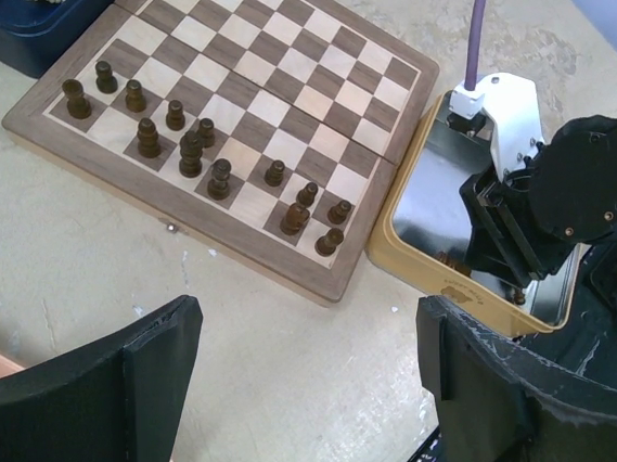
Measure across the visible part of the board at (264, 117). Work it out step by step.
True size ≈ 28.4 cm
Edges: (93, 25), (388, 184)
Size in the image = sqrt((388 - 93)^2 + (184 - 25)^2) = 335 px
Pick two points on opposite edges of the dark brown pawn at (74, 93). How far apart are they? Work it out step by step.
True size ≈ 3.1 cm
Edges: (71, 79), (81, 118)
Size in the image = sqrt((81 - 71)^2 + (118 - 79)^2) = 40 px
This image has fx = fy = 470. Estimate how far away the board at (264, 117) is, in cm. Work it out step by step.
Distance = focal length * true size / size in the image = 470 * 28.4 / 335 = 39.8 cm
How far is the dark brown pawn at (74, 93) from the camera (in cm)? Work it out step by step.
Distance = focal length * true size / size in the image = 470 * 3.1 / 40 = 36.4 cm
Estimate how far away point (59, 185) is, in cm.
35.9
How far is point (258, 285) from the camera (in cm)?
38.3
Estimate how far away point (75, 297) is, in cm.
33.7
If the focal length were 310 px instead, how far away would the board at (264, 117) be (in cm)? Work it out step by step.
Distance = focal length * true size / size in the image = 310 * 28.4 / 335 = 26.3 cm
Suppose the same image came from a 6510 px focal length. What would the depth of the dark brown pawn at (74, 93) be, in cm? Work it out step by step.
Distance = focal length * true size / size in the image = 6510 * 3.1 / 40 = 504.5 cm
